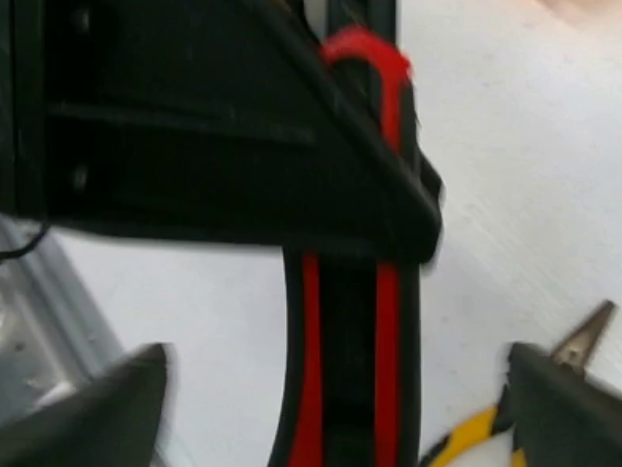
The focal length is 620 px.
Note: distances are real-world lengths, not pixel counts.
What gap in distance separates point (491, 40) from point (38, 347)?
0.360m

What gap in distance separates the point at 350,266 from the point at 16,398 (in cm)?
37.1

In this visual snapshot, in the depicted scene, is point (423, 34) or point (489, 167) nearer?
point (489, 167)

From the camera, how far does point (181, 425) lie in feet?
1.272

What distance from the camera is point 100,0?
0.115 metres

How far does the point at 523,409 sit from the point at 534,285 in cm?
22.0

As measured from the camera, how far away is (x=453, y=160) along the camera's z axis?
1.221 ft

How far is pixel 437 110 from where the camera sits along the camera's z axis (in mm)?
385

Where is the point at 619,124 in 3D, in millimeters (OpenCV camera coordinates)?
(175, -62, 345)

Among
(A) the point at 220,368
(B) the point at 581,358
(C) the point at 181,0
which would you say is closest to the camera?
(C) the point at 181,0

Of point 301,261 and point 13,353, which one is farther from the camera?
point 13,353

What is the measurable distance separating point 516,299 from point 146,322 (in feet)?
0.776

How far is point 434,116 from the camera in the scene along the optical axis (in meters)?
0.384

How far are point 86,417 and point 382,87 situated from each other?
8.1cm

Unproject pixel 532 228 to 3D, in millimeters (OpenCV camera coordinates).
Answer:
(125, -3, 346)

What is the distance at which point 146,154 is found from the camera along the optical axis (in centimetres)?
12.4

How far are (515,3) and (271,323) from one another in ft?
0.818

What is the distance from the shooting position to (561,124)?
356 mm

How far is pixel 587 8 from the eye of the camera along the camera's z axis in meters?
0.369

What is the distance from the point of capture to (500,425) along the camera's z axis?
314 millimetres

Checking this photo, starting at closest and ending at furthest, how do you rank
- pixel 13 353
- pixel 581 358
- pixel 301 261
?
pixel 301 261
pixel 581 358
pixel 13 353

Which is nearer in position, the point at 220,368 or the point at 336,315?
the point at 336,315

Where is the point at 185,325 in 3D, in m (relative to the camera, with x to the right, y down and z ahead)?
(-0.080, 0.060, 0.405)
